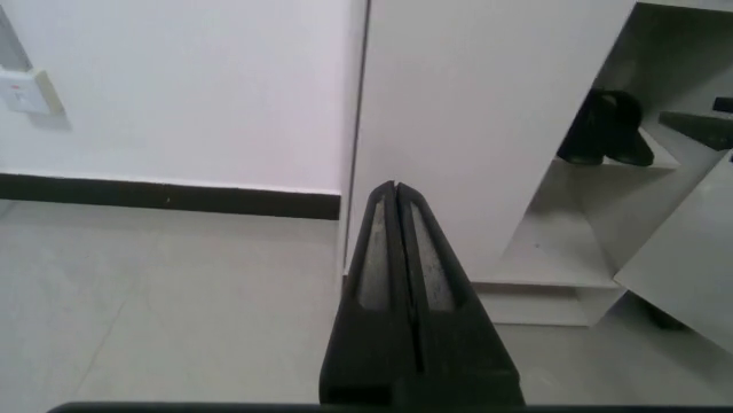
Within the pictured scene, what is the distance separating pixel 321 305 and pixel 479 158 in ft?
1.455

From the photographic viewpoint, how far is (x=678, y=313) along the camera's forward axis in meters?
0.592

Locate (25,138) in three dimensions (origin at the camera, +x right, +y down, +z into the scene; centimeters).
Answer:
(-69.3, -15.3, 75.5)

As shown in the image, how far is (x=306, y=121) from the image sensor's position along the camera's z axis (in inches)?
29.54

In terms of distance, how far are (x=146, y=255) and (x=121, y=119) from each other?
0.926 ft

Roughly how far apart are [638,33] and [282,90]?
65.2cm

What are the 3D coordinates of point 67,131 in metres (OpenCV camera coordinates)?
(-0.603, -0.166, 0.749)

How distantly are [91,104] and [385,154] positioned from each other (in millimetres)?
625

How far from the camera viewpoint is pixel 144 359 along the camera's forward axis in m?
0.639

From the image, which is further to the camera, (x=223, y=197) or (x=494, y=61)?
(x=223, y=197)

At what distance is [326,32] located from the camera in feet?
2.104

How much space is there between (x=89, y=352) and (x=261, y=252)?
0.348m

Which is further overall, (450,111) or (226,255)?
(226,255)

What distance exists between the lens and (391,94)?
16.42 inches

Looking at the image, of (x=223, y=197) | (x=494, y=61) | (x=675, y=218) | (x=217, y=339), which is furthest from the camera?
(x=223, y=197)

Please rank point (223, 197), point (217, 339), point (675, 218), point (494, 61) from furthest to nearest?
1. point (223, 197)
2. point (217, 339)
3. point (675, 218)
4. point (494, 61)

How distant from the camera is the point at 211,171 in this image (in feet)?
2.694

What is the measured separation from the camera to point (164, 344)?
2.166 feet

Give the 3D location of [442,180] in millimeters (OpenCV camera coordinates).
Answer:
(110, -43, 502)

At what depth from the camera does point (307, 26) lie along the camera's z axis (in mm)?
636

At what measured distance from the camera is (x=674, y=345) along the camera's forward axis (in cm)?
78.1

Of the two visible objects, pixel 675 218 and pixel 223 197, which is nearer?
pixel 675 218

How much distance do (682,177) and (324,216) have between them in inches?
26.97
